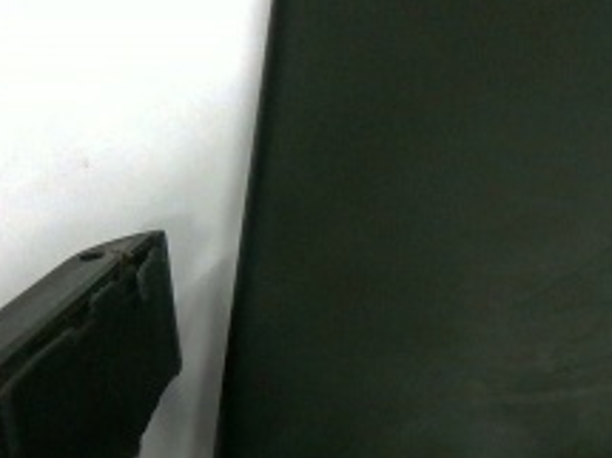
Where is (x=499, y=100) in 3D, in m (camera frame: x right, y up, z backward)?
(0.031, 0.020, -0.095)

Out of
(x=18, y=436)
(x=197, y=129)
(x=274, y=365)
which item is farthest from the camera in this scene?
(x=197, y=129)

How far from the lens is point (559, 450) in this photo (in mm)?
73

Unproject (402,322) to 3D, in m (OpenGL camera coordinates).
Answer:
(0.014, -0.014, -0.089)

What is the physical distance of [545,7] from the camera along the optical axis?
9.8 centimetres

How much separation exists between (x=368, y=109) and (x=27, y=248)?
0.060 metres

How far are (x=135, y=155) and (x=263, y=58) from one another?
2.7 centimetres

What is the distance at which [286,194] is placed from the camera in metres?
0.096

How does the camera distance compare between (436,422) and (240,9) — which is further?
(240,9)

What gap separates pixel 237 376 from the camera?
8.6 cm

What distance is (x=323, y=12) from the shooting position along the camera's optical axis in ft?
0.340

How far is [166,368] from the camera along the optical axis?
0.287ft

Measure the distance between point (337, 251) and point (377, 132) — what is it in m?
0.020

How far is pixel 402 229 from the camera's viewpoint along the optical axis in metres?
0.092

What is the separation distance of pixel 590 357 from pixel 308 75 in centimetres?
6.1

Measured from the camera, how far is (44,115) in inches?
4.52

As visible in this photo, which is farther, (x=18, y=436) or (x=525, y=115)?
(x=525, y=115)

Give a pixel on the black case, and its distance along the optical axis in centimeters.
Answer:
[488,257], 8.9 centimeters
